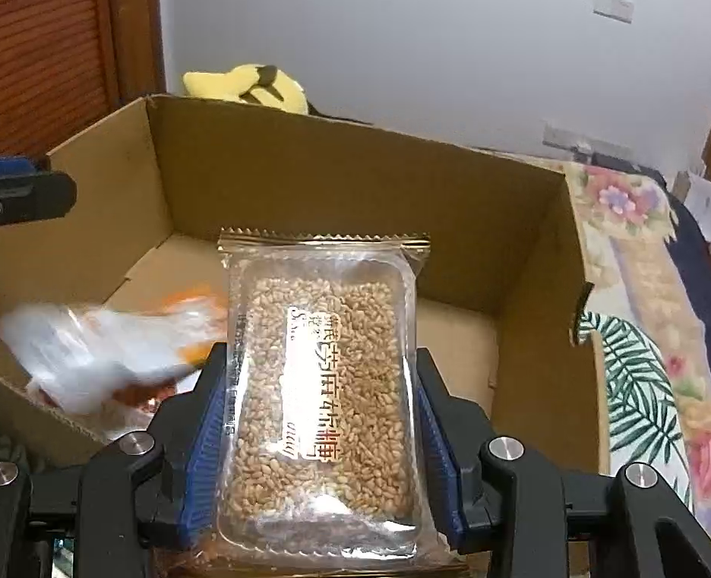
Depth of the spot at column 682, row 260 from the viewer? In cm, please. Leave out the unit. 88.6
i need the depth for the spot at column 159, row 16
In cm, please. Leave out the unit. 175.2
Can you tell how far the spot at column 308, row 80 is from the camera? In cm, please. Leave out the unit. 189.9
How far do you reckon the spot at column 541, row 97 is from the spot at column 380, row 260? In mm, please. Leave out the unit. 1915
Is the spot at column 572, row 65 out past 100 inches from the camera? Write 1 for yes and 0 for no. 0
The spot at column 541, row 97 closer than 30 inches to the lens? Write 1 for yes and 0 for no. 0
